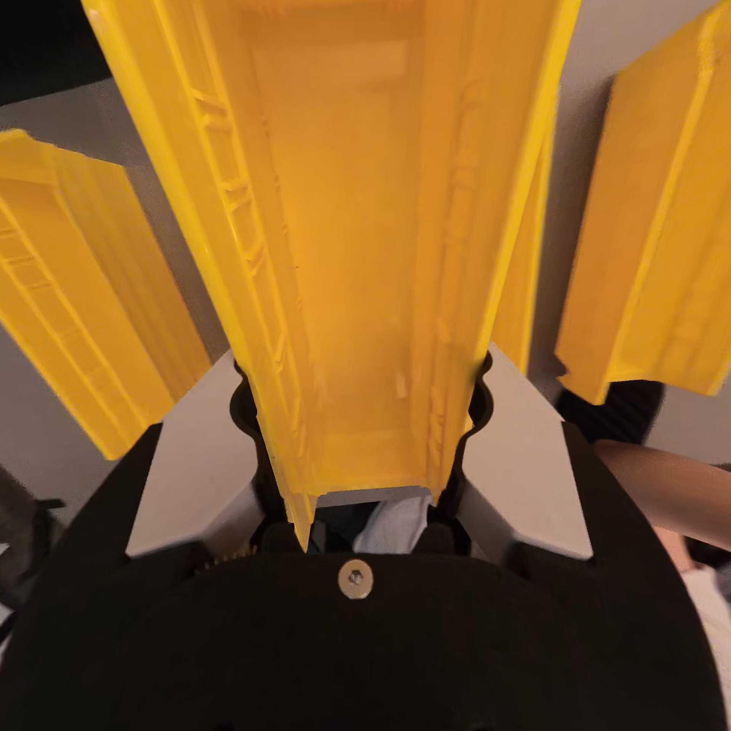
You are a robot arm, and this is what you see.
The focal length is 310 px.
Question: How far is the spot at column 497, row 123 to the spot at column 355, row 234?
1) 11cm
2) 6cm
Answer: 1)

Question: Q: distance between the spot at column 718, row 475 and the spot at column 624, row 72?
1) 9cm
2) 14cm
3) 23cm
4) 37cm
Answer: 4)

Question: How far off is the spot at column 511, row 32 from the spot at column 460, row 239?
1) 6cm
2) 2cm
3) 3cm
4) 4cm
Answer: 1)

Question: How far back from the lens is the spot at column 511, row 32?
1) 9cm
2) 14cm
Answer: 1)

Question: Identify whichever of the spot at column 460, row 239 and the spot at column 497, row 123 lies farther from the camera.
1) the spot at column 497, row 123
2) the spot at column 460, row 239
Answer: 2)

